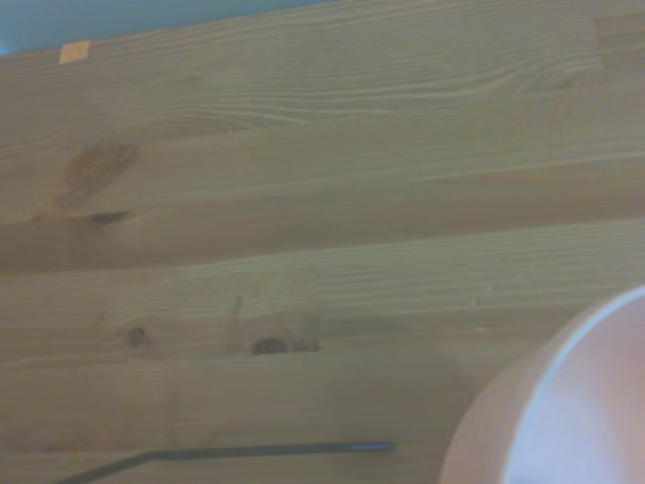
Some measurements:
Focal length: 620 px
(1) I'd like the distance from the camera to the point at (555, 155).
Solution: ~34.8 cm.
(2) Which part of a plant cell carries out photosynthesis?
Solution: The chloroplast
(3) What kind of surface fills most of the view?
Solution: A wooden surface, likely a tabletop
(4) Give an estimate of the distance between the point near (253, 450) and the point at (148, 459).
Solution: ~5.6 cm.
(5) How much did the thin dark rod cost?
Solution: I can't tell its price from the photo.
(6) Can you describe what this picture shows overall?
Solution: The picture looks down at a wooden surface with visible grain and a few dark knots. A pale pinkish, rounded object with a light rim is partly in view at the lower right, and a thin, dark, bent rod lies at the bottom left. A strip of blue shows along the top left edge.
(7) How long would a straight line from the point at (555, 155) to the point at (142, 50) be?
Solution: ~27.3 cm.
